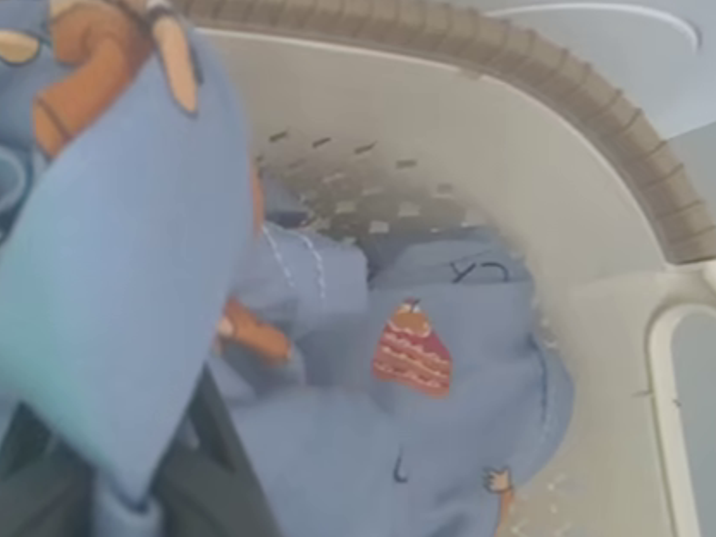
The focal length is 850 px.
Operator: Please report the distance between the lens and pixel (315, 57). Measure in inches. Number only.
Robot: 7.3
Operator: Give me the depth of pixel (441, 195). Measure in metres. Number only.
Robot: 0.221
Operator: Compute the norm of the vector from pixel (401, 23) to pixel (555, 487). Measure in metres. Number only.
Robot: 0.123
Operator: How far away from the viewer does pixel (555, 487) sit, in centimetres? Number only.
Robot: 23.3
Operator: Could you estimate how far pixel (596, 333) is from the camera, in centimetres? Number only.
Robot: 22.0
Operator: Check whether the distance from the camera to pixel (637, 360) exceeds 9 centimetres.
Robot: Yes.
